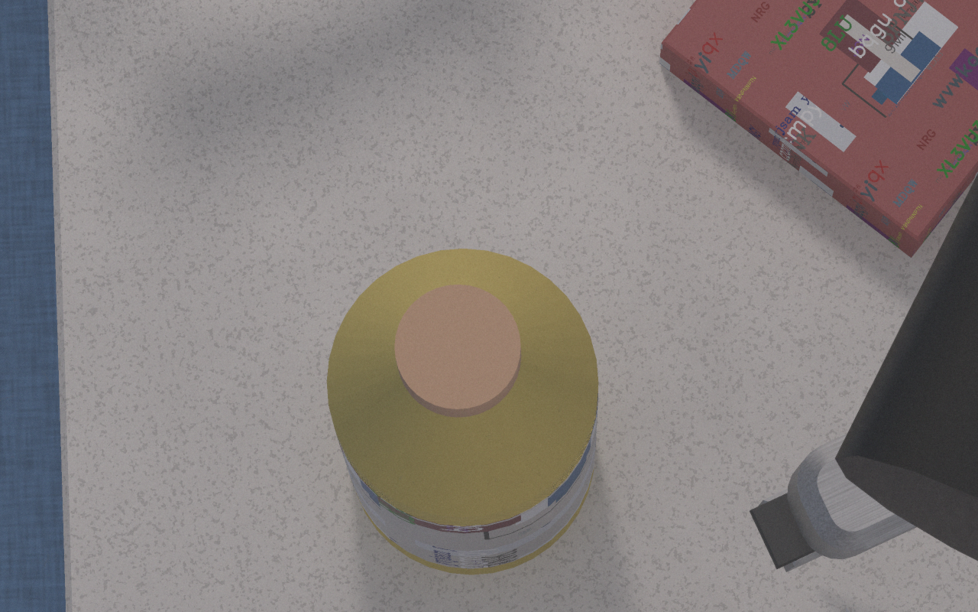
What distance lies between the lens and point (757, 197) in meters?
1.278

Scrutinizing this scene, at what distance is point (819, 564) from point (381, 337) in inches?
7.43

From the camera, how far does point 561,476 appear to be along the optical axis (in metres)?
1.144

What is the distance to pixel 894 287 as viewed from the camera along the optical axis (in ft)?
4.175

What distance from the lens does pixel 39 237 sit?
82.79 inches

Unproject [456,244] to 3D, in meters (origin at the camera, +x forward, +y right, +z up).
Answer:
(1.277, -0.009, 0.017)

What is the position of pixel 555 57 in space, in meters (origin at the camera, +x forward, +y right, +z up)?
(1.285, 0.019, 0.069)

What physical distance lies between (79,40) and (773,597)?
0.248m

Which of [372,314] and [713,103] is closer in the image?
[372,314]

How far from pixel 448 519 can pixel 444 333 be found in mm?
70

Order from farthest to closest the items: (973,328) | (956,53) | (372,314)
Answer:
1. (956,53)
2. (372,314)
3. (973,328)

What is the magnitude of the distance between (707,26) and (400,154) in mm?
94

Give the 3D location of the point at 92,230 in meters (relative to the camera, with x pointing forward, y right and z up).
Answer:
(1.279, -0.110, 0.021)

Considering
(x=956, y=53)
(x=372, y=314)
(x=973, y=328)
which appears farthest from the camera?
(x=956, y=53)

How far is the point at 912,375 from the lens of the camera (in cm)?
86.6

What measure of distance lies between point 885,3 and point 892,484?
0.400 meters

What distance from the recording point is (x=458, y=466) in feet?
3.689

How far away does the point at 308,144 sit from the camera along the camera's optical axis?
128.2cm

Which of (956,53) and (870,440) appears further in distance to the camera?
(956,53)

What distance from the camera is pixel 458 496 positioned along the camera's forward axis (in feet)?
3.719

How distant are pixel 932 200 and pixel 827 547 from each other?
24.0 cm

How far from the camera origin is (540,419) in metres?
1.125

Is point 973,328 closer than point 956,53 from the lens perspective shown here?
Yes
